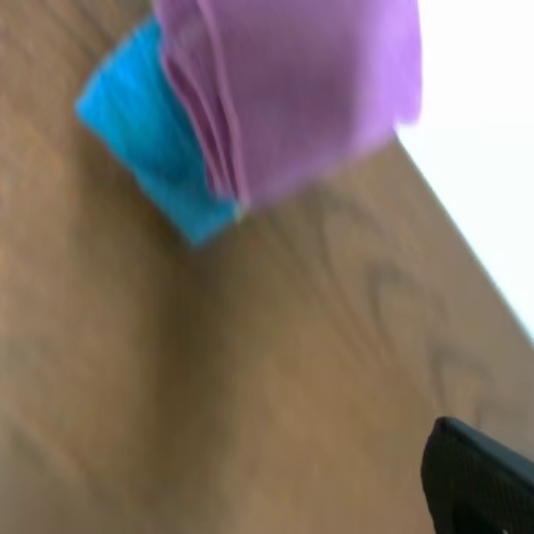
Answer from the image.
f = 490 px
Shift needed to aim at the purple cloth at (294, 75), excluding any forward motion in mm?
47 mm right, then 54 mm up

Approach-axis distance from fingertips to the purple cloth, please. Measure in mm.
About 177 mm

